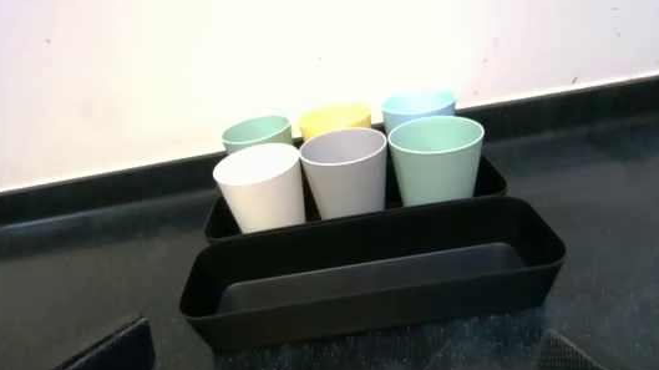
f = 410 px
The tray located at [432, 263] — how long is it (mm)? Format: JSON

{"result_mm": 261}

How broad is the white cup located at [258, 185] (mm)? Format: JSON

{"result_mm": 65}

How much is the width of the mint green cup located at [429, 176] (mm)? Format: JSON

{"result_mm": 65}

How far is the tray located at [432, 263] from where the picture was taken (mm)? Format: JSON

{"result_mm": 328}

